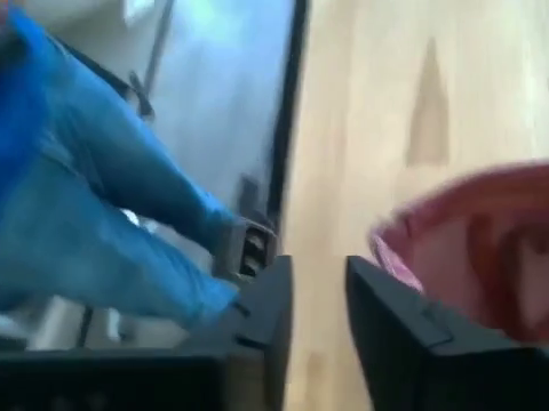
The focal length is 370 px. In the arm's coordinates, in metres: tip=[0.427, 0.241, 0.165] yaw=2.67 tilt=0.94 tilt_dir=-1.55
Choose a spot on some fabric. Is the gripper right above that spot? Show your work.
Fabric: at (517, 246)
Spot straight below the gripper: (445, 326)
Gap right in the picture ≈ 0.050 m
Gap up in the picture ≈ 0.033 m
Picture right, in the arm's axes = (cos(yaw), sin(yaw)) = (cos(2.67), sin(2.67)) = (-0.891, 0.454)
Picture up, in the arm's axes = (-sin(yaw), cos(yaw)) = (-0.454, -0.891)
Move = gap right · picture right + gap up · picture up = 0.050 · (-0.891, 0.454) + 0.033 · (-0.454, -0.891) = (-0.060, -0.007) m
New position = tip + move = (0.427, 0.241) + (-0.060, -0.007) = (0.367, 0.234) m
Length of the move = √((-0.060)² + (-0.007)²) = 0.060 m
Lined up (within 0.02 m)? 0.060 ≥ 0.02, so no
